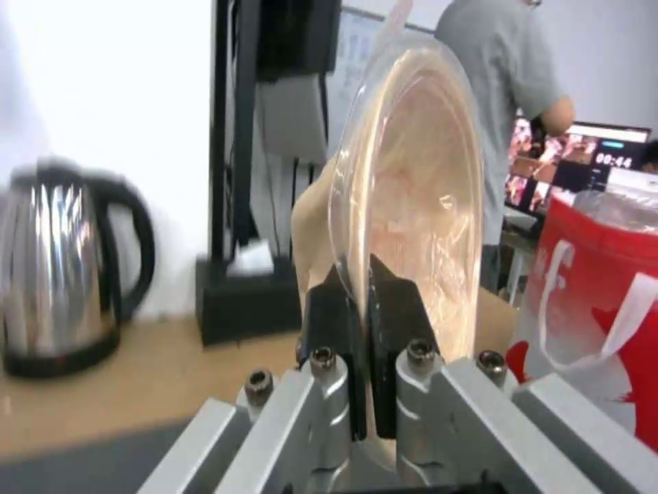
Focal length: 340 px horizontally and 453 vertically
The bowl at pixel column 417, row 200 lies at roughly 21 cm from the camera.
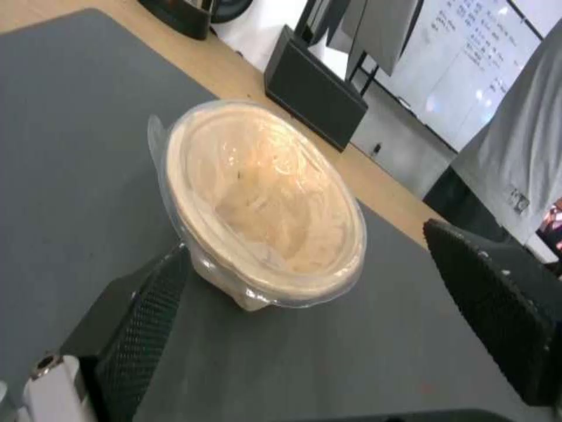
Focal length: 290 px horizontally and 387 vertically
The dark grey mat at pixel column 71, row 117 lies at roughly 25 cm from the camera.
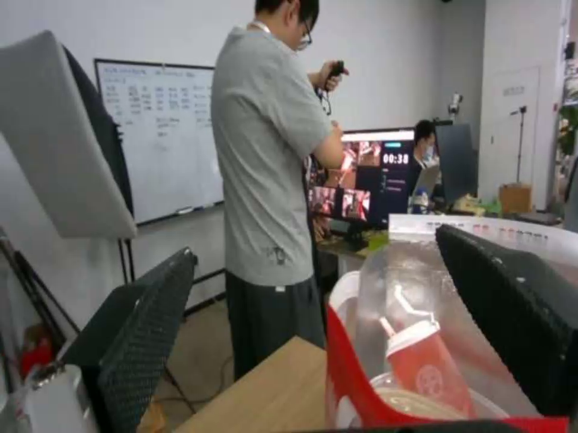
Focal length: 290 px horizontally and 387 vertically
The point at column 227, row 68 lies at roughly 91 cm from the camera.
